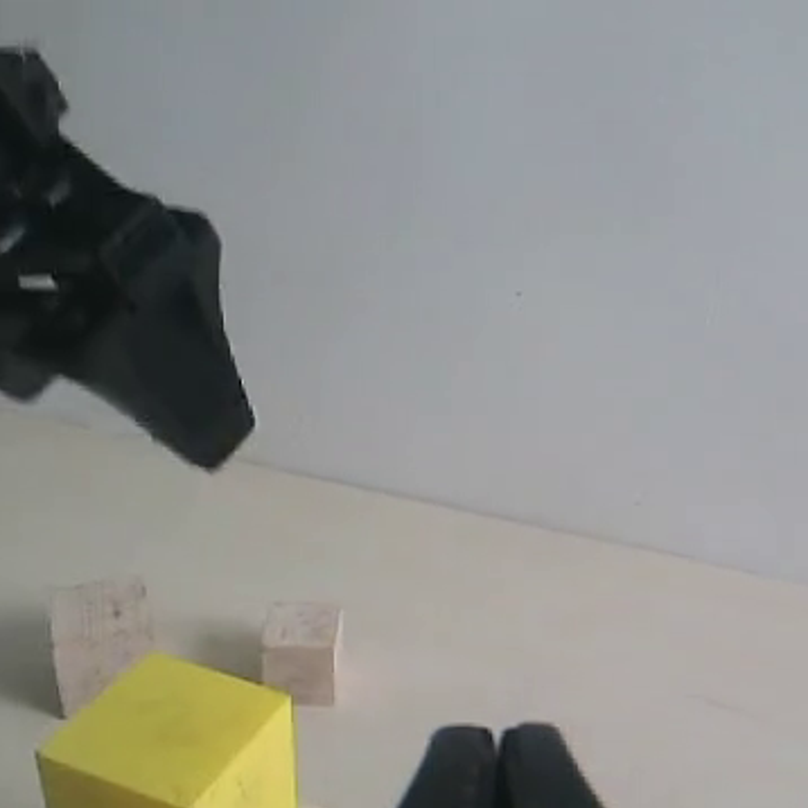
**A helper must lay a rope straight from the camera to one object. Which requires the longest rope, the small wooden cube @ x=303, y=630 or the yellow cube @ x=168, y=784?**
The small wooden cube

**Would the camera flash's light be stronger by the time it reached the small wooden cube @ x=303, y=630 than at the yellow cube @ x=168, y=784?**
No

